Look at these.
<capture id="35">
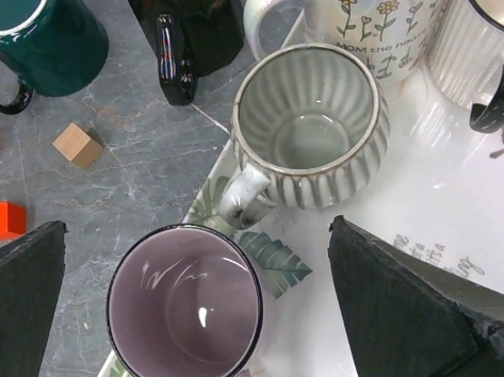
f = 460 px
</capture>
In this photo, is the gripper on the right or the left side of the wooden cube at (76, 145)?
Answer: right
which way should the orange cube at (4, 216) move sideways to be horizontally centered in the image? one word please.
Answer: right
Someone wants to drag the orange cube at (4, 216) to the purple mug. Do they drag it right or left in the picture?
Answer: right
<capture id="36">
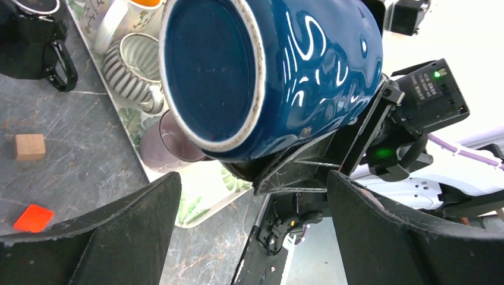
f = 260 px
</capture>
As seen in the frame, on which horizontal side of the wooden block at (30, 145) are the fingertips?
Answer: right
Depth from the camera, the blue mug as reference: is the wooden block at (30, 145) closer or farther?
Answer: farther
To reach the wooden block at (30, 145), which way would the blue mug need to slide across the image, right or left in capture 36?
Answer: left
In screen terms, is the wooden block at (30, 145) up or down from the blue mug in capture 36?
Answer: down
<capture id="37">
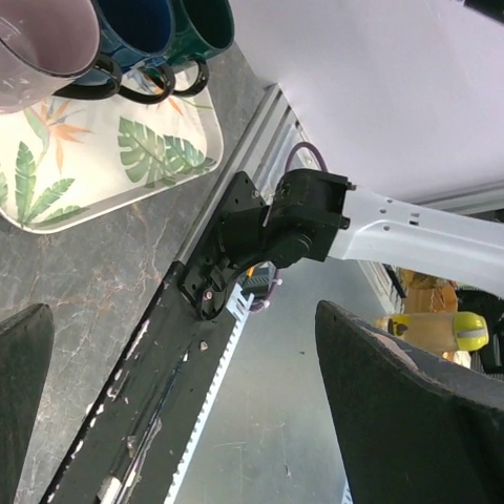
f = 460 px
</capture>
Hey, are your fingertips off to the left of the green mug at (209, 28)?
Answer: yes
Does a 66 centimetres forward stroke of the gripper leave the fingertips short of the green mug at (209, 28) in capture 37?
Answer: no
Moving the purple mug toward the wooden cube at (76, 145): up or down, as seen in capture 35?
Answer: up
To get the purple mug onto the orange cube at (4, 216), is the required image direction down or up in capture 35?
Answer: up
